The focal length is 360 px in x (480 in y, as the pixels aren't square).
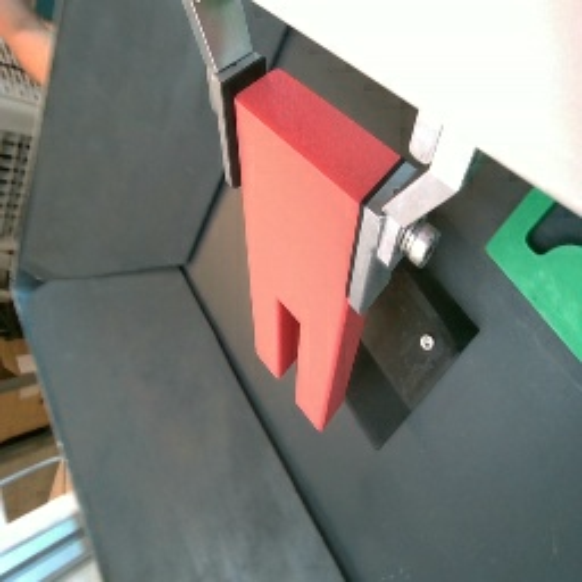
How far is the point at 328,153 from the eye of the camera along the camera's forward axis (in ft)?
0.39

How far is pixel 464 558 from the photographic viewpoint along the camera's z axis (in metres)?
0.30

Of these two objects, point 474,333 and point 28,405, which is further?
point 28,405

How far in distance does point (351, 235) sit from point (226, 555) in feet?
1.14

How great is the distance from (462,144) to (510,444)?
0.851 ft

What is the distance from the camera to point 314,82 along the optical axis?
356 millimetres

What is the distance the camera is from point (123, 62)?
385mm

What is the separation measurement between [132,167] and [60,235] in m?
0.14

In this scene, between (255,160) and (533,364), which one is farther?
(533,364)

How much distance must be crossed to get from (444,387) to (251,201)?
226 mm

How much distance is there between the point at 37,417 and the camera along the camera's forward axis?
231.5cm

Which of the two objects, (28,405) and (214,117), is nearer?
(214,117)

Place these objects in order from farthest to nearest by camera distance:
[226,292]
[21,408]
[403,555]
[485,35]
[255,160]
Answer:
[21,408] → [226,292] → [403,555] → [255,160] → [485,35]

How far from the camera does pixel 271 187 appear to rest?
13.9cm

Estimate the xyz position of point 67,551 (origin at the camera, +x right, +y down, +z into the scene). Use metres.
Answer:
(-0.255, 0.229, 0.412)

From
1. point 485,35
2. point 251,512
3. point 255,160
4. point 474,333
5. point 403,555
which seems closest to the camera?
point 485,35

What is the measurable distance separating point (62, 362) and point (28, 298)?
0.10m

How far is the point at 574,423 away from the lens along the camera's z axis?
0.811ft

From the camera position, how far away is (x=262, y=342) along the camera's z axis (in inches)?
8.83

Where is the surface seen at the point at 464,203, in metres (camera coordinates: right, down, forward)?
(0.144, -0.052, 0.282)

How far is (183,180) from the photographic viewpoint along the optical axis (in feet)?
1.44

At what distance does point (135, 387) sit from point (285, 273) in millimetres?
346

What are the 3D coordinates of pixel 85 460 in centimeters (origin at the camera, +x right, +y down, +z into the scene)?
(-23.3, 14.9, 41.1)
